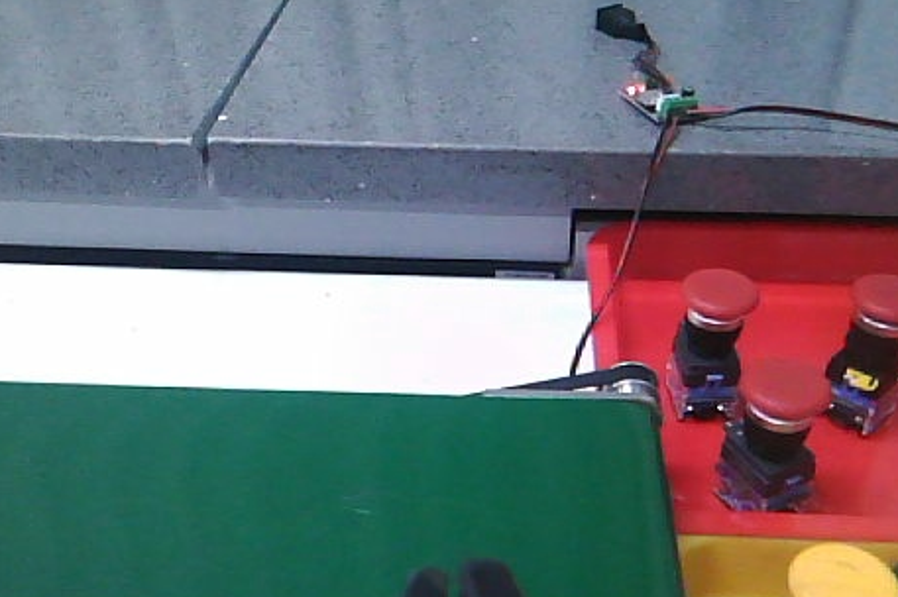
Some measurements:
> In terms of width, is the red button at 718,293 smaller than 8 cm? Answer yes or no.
yes
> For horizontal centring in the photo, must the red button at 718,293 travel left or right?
left
